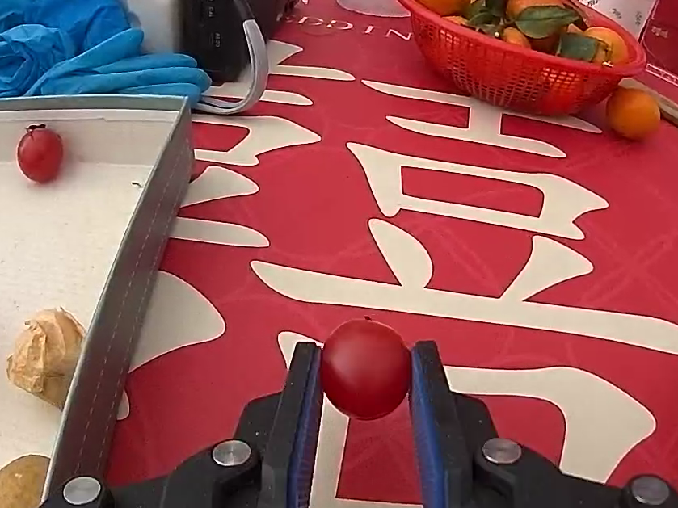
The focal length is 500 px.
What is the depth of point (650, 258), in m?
0.204
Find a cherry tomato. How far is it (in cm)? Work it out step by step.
Position in the image: (364, 358)
Edges: (365, 318), (365, 418)
Size in the image = 418 - 318 = 100 px
Real size: about 2.2 cm
Distance = focal length * real size / size in the image = 500 * 2.2 / 100 = 11.0 cm
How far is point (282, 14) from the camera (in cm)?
32.8
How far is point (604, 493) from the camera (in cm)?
6.2
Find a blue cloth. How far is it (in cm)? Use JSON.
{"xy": [22, 40], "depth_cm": 20.2}
